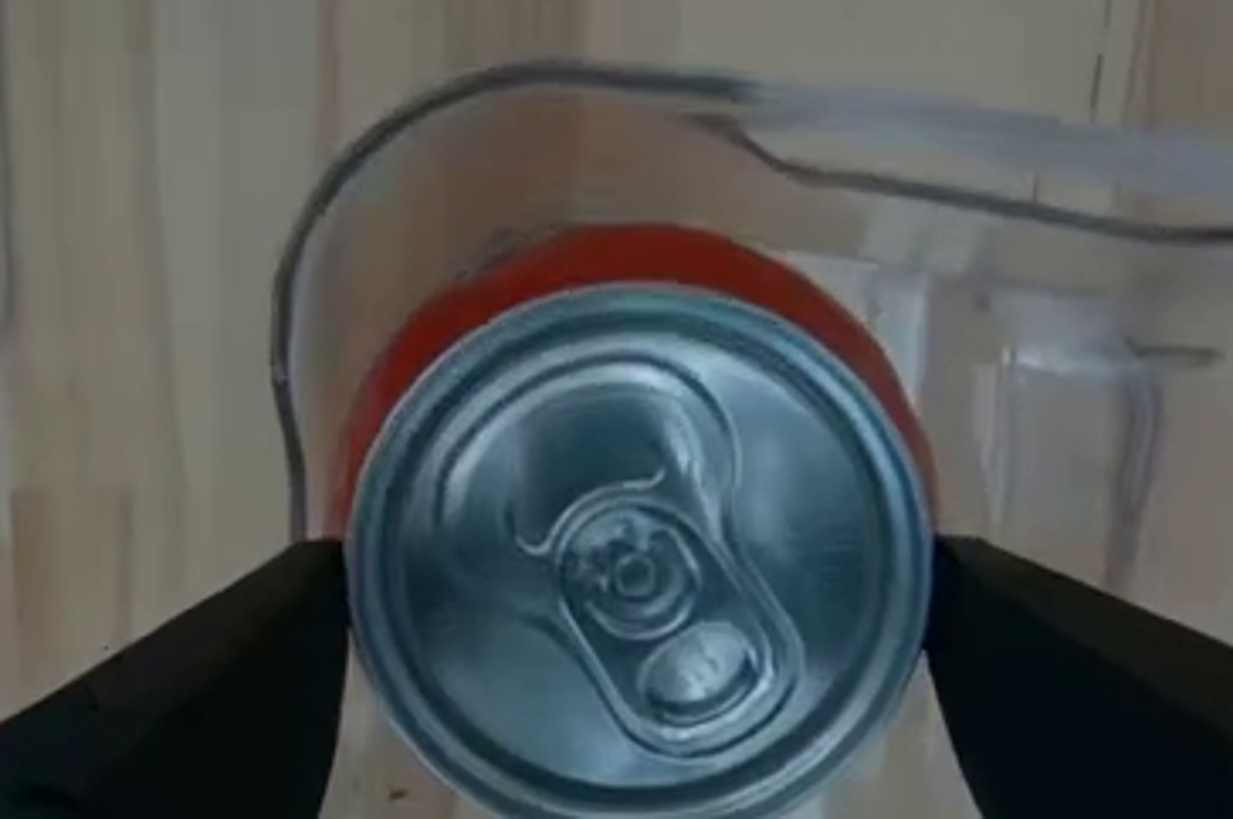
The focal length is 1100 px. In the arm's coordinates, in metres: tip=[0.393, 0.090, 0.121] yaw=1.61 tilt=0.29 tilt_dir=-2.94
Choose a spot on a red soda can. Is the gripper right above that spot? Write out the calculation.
Red soda can: at (641, 560)
Spot straight below the gripper: (625, 595)
Offset right in the image ≈ 0.001 m
Offset up in the image ≈ 0.005 m
Image right, in the arm's axes = (cos(yaw), sin(yaw)) = (cos(1.61), sin(1.61)) = (-0.039, 0.999)
Image up, in the arm's axes = (-sin(yaw), cos(yaw)) = (-0.999, -0.039)
Move = offset right × image right + offset up × image up = 0.001 × (-0.039, 0.999) + 0.005 × (-0.999, -0.039) = (-0.005, 0.001) m
Target = tip + move = (0.393, 0.090) + (-0.005, 0.001) = (0.388, 0.091) m
Distance to move = √((-0.005)² + 0.001²) = 0.005 m
Lined up (within 0.02 m)? 0.005 < 0.02, so yes
